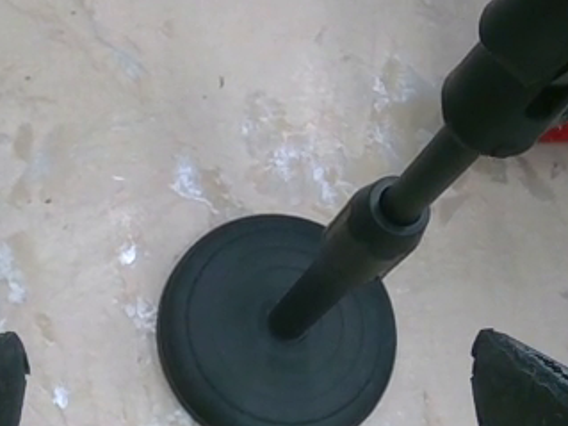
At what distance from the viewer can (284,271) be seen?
35.0cm

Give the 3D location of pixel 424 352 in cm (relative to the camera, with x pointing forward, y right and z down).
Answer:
(37.0, 6.7, 6.7)

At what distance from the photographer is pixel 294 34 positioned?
421mm

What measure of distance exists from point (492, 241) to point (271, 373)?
0.145m

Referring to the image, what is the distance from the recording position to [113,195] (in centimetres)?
36.1

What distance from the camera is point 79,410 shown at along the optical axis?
32.0 cm

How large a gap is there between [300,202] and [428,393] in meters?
0.110

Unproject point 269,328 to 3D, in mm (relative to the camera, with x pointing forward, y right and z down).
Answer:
(338, -7, 51)

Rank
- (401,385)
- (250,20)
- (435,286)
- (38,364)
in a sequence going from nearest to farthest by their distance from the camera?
(38,364) < (401,385) < (435,286) < (250,20)

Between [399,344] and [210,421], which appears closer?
[210,421]

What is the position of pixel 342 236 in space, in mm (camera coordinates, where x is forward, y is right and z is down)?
(236, 18, 7)

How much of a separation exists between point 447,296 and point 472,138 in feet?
0.803

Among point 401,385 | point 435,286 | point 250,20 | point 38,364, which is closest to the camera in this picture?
point 38,364

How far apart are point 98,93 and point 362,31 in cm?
15.0

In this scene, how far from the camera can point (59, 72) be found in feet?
1.240

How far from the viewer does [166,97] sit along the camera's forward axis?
0.387m

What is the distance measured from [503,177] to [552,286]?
0.063 meters

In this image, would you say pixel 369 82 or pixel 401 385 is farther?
pixel 369 82

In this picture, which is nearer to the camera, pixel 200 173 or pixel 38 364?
pixel 38 364

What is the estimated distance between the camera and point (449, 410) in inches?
14.23

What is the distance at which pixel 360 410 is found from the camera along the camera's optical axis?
33.6 centimetres

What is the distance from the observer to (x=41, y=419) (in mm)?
315

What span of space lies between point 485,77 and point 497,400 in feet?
0.184
